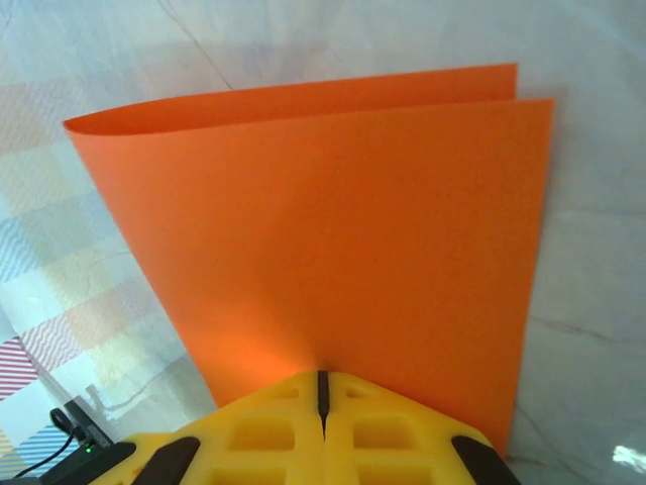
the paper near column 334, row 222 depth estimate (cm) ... 6.5
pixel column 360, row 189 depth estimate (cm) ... 5.8
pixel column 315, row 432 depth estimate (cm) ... 6.4
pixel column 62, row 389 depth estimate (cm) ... 50.9
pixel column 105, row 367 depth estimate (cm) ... 26.1
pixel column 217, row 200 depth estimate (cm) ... 7.7
